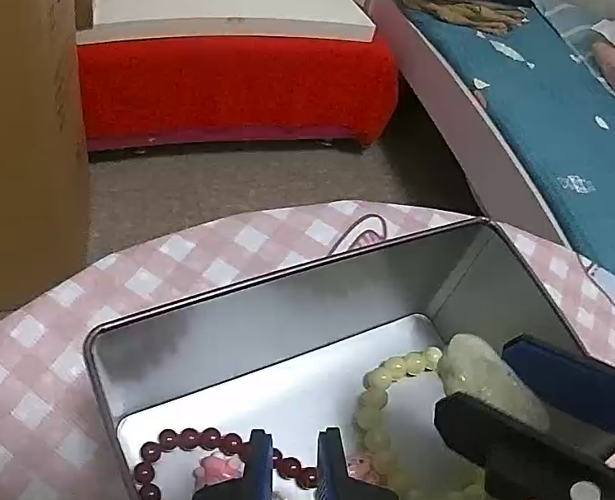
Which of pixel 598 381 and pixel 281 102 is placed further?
pixel 281 102

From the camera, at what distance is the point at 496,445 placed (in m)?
0.112

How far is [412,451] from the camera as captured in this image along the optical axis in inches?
7.08

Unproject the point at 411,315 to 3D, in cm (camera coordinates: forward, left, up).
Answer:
(22.7, -4.7, -2.9)

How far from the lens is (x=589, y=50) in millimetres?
1304

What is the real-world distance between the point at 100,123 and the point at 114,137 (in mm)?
61

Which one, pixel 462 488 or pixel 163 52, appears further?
pixel 163 52

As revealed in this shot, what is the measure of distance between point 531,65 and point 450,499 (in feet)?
4.098

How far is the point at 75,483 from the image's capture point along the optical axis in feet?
0.507

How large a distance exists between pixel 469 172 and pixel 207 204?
0.610 m

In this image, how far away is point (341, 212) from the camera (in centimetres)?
26.1

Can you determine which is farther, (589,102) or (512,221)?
(589,102)

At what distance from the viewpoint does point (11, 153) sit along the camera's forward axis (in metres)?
0.673

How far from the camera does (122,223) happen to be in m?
1.131

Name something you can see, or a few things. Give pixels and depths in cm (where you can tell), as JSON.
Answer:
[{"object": "red bench", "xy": [230, 87], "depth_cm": 113.2}, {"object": "dark red bead bracelet", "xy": [170, 442]}, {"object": "silver tin box", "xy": [288, 310], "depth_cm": 16.3}, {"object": "pale green bead bracelet", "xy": [379, 408]}]

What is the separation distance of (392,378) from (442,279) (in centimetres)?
4.5

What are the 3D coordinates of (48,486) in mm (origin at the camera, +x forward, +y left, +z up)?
(151, 93, -82)

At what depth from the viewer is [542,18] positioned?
143.6cm
